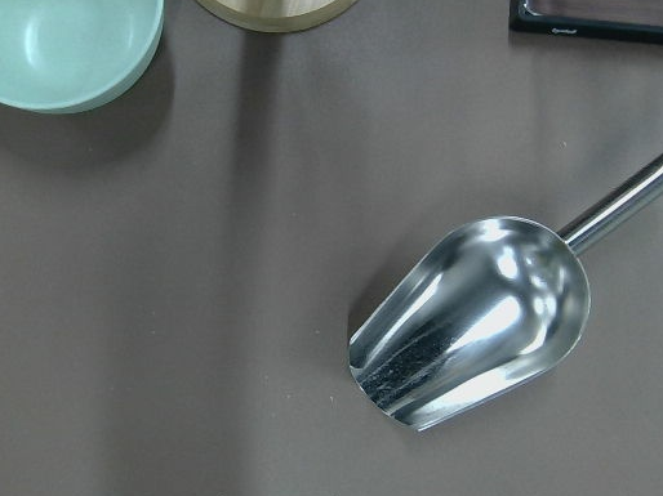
Operator: camera to pixel <239, 70> distance pls
Measure in centimeters.
Robot: 39.6cm
Operator: What's the camera's distance to pixel <321, 193>? Measure in centimeters.
Robot: 39.1cm
Operator: Report the depth value at pixel <308, 26>. Measure in centimeters.
Robot: 39.7cm
Operator: Estimate depth: pixel <112, 407>. Measure in centimeters.
Robot: 37.2cm
Operator: Distance, pixel <67, 269> to pixel <308, 26>? Measure in centimeters.
Robot: 22.5cm
